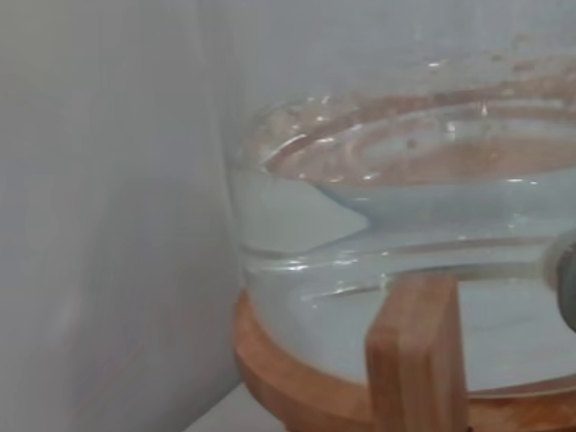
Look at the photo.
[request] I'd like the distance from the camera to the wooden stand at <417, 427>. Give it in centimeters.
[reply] 17.0 cm
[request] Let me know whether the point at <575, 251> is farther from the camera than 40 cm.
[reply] No
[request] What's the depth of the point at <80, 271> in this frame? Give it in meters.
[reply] 0.326 m
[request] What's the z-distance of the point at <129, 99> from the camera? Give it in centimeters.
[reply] 33.2 cm
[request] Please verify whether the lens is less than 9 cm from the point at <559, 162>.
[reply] No
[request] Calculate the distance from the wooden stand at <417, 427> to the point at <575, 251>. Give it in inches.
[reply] 2.2 in
